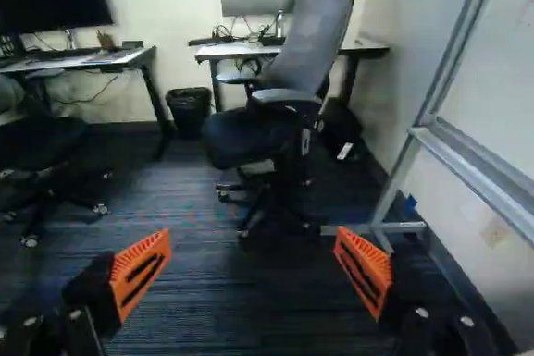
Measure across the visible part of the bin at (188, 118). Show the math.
Real size ≈ 42.6 cm
Endpoints: (188, 88), (188, 138)
Apparent size = 138 - 88 = 50 px
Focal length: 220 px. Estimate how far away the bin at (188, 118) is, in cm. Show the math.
Distance from the camera = focal length · real size / apparent size = 220 · 42.6 / 50 = 187.4 cm
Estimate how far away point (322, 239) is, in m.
1.169
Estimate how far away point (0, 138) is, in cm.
109.6
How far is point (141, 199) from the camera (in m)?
1.459
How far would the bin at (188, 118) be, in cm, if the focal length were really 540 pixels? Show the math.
Distance from the camera = focal length · real size / apparent size = 540 · 42.6 / 50 = 460.1 cm
